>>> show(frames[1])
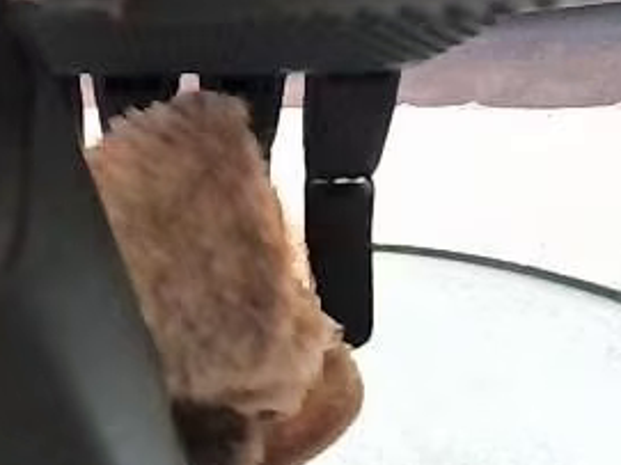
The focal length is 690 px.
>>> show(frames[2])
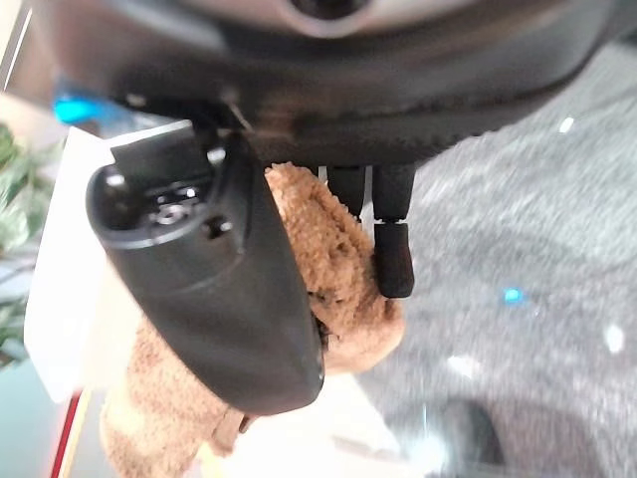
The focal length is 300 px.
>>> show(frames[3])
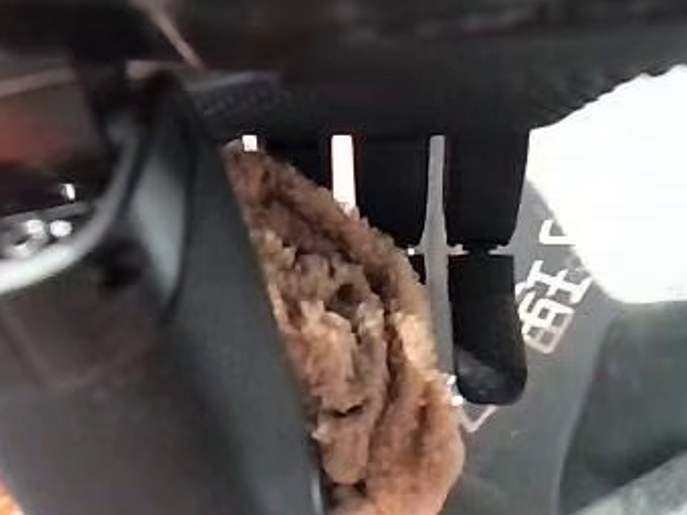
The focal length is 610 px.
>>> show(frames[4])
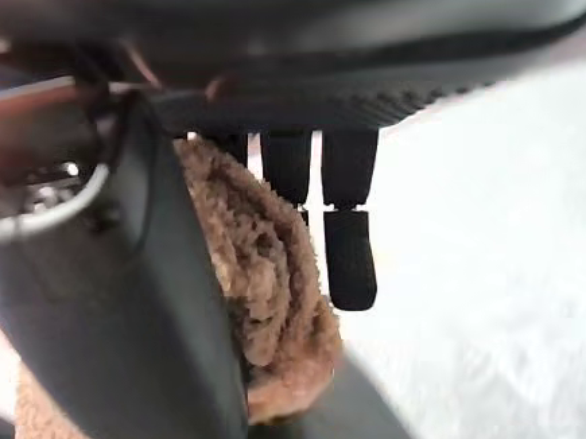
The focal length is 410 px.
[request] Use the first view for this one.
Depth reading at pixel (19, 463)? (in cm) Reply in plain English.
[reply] From the lens, pixel (19, 463) is about 6.6 cm away.
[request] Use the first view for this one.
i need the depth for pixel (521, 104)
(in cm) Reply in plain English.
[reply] Relative to the camera, pixel (521, 104) sits at a depth of 87.9 cm.
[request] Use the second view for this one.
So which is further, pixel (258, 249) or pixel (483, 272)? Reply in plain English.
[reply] Comparing pixel (258, 249) with pixel (483, 272), the object at greater depth is pixel (483, 272).
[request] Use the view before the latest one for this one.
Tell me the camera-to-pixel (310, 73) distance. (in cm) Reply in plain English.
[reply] Pixel (310, 73) lies at roughly 6.5 cm from the camera.
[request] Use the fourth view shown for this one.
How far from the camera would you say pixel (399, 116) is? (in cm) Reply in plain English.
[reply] Pixel (399, 116) lies at roughly 8.4 cm from the camera.
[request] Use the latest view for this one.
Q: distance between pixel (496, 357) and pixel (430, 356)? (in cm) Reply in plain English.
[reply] The actual distance between pixel (496, 357) and pixel (430, 356) is close to 7.4 cm.
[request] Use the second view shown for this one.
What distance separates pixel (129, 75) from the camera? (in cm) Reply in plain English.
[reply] The estimated depth of pixel (129, 75) from the camera is 4.7 cm.
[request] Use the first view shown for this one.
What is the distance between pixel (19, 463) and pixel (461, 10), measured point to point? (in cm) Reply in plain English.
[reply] Pixel (19, 463) and pixel (461, 10) are 6.3 cm apart.
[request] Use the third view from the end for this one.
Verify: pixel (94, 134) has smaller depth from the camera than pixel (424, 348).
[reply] Yes.
